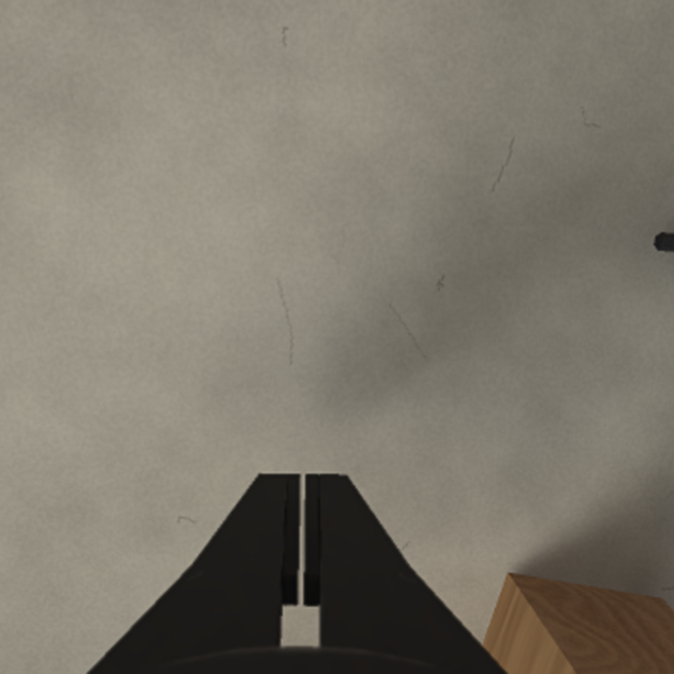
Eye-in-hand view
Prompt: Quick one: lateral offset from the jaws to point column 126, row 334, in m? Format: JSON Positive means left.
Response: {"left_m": 0.034}

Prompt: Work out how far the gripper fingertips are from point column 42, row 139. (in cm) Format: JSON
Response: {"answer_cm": 7.8}

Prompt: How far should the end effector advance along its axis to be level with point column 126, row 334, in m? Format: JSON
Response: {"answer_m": 0.019}

